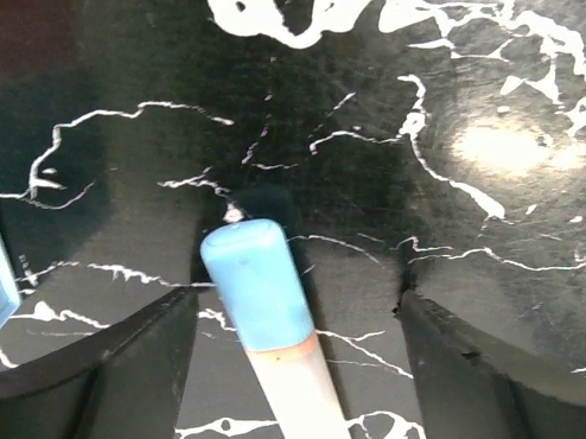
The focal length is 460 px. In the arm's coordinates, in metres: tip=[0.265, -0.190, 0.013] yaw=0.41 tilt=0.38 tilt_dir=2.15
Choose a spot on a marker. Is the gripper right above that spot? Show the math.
Marker: at (247, 255)
Where the gripper would land: (299, 301)
Gap right in the image ≈ -0.013 m
Gap up in the image ≈ 0.024 m
Image right, in the arm's axes = (cos(yaw), sin(yaw)) = (cos(0.41), sin(0.41)) = (0.917, 0.399)
Image up, in the arm's axes = (-sin(yaw), cos(yaw)) = (-0.399, 0.917)
Move = gap right * image right + gap up * image up = -0.013 * (0.917, 0.399) + 0.024 * (-0.399, 0.917) = (-0.021, 0.017) m
Goal = tip + move = (0.265, -0.190) + (-0.021, 0.017) = (0.244, -0.173) m
Distance to move = sqrt((-0.021)^2 + 0.017^2) = 0.027 m
Lined up (within 0.02 m)? 0.027 >= 0.02, so no
